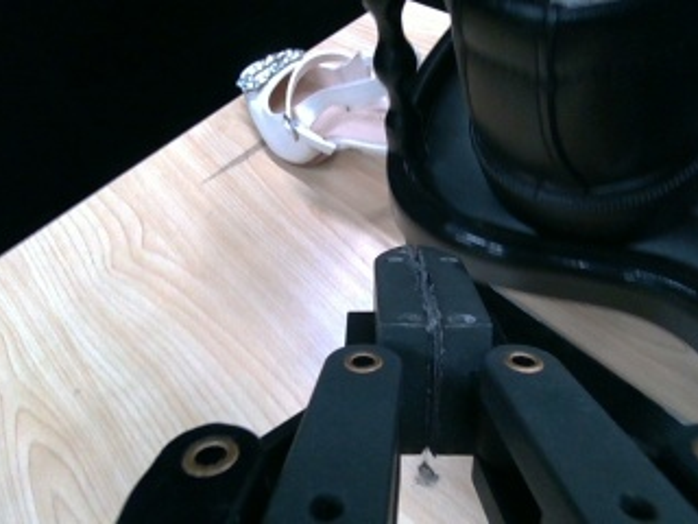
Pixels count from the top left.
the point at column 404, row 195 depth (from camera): 19.4 centimeters.
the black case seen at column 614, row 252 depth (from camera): 15.0 centimeters.
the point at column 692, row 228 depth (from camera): 14.6 centimeters.
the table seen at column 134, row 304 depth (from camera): 32.9 centimeters.
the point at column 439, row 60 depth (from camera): 20.3 centimeters.
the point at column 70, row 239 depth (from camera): 38.2 centimeters.
